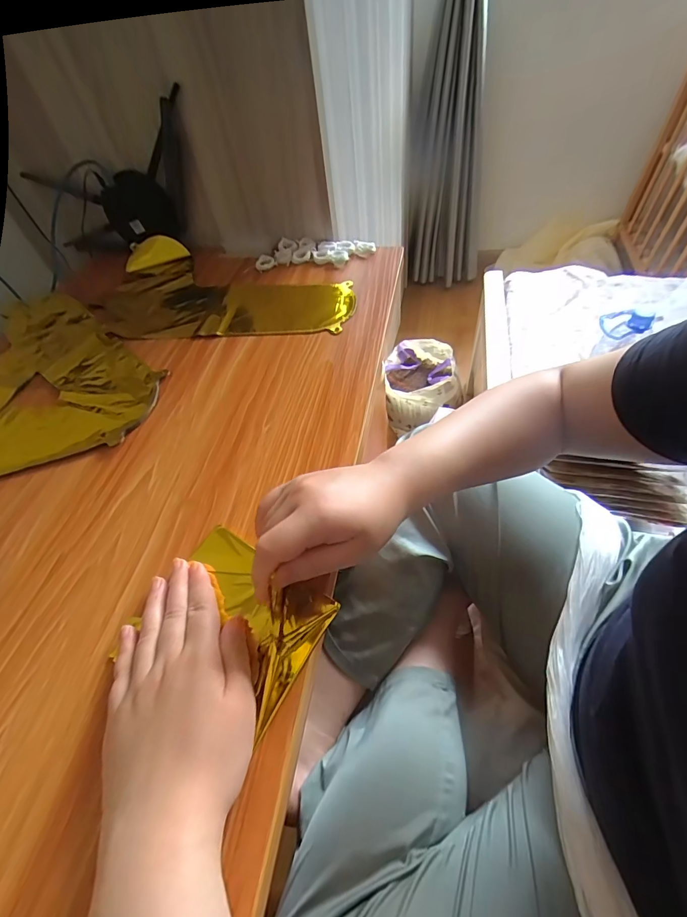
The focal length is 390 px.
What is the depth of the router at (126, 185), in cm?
60.7
